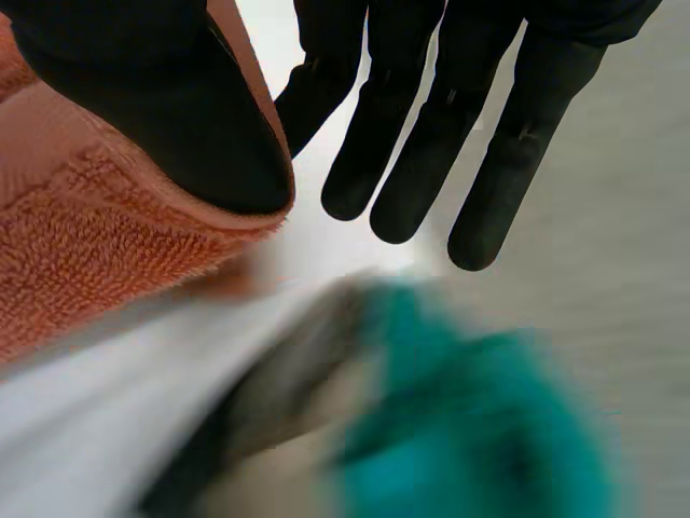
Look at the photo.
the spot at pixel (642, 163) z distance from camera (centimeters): 47.0
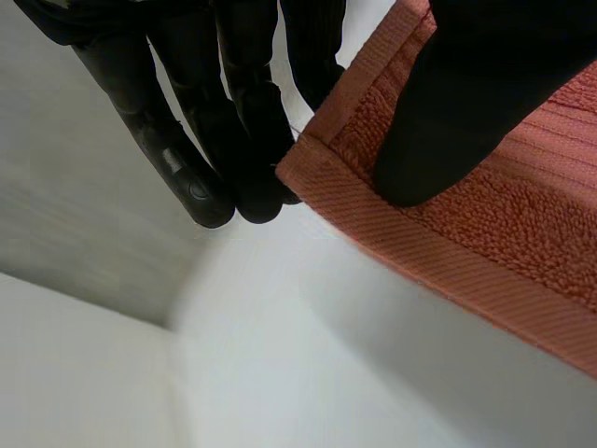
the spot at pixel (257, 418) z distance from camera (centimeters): 36.1
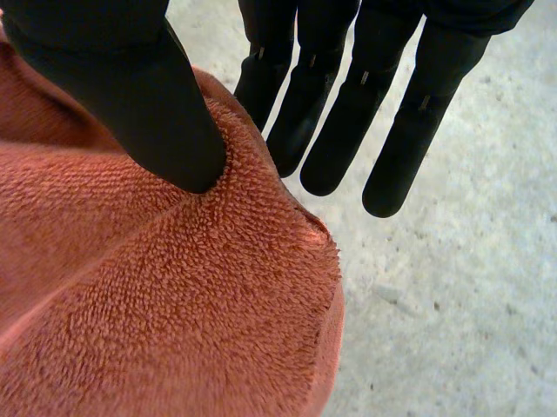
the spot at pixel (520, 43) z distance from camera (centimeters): 63.1
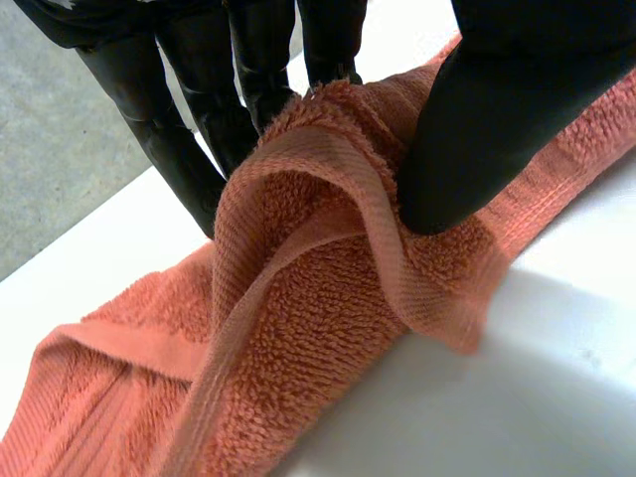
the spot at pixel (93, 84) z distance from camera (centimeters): 52.3
